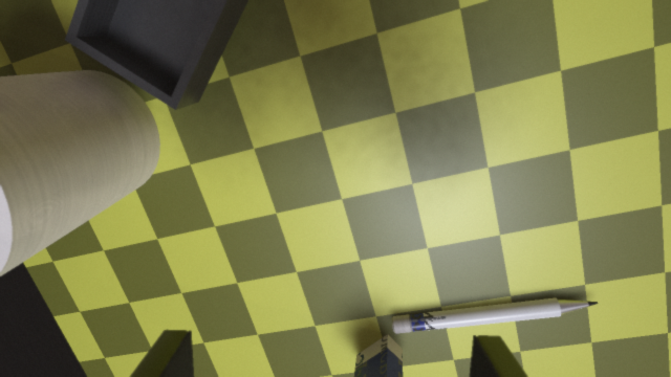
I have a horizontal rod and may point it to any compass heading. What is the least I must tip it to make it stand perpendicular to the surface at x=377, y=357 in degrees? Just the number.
0
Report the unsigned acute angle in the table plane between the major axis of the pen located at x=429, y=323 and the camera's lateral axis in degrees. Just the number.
13
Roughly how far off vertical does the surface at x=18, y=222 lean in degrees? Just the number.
1
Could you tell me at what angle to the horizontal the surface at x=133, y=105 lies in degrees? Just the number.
88
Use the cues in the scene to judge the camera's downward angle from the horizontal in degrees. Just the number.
69
